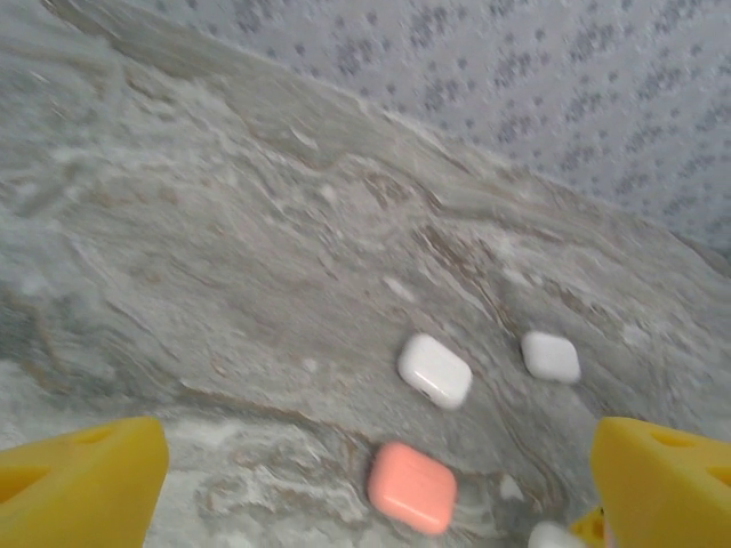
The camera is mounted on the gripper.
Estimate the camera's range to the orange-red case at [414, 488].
About 11.1 inches.
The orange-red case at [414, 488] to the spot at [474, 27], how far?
About 18.1 inches.
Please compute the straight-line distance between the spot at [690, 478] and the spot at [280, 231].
About 13.1 inches.
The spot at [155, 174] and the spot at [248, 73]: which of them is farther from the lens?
The spot at [248, 73].
